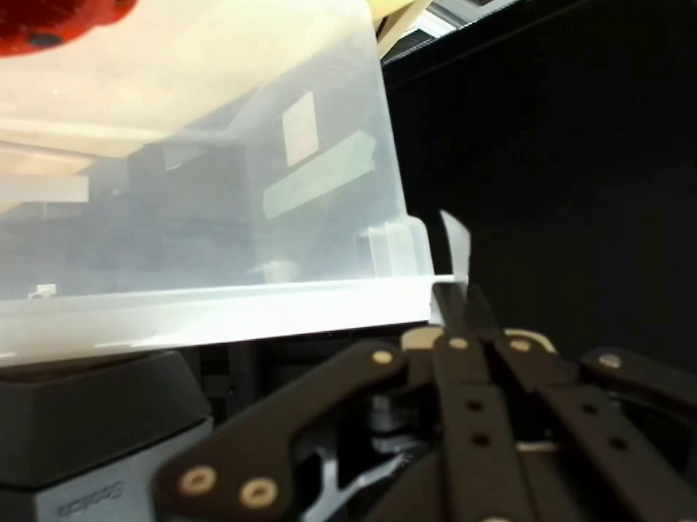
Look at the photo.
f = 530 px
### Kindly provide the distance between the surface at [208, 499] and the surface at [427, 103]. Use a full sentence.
The vector from the surface at [208, 499] to the surface at [427, 103] has a length of 62.5 cm.

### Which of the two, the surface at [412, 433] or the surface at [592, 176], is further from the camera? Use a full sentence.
Of the surface at [412, 433] and the surface at [592, 176], the one farther from the camera is the surface at [592, 176].

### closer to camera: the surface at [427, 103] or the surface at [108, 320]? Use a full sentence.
In this photo, of the surface at [427, 103] and the surface at [108, 320], the one closer to the camera is the surface at [108, 320].

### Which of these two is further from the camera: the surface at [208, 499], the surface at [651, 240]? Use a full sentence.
Given the surface at [208, 499] and the surface at [651, 240], the farther one from the lens is the surface at [651, 240].

